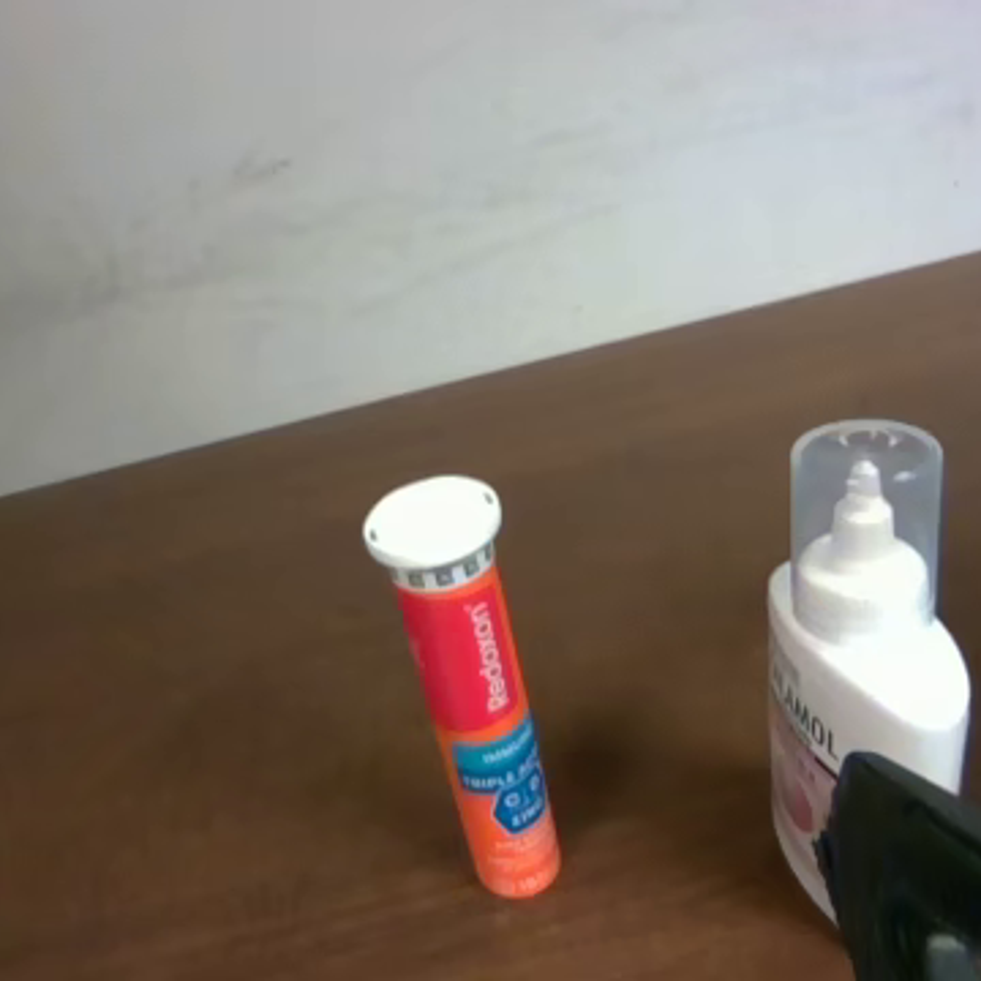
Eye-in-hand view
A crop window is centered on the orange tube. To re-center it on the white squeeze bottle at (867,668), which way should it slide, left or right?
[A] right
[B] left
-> [A] right
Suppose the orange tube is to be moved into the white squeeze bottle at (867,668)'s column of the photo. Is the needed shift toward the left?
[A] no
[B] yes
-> [A] no
